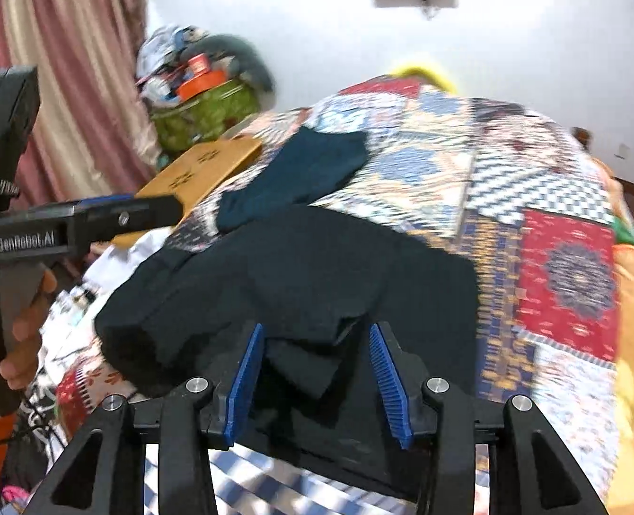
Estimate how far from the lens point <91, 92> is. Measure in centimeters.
110
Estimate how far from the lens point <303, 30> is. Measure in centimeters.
125
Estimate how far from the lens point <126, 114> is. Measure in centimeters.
139
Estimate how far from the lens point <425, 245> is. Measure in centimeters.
26
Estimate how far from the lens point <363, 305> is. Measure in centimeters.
22
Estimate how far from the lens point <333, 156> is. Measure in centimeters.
56
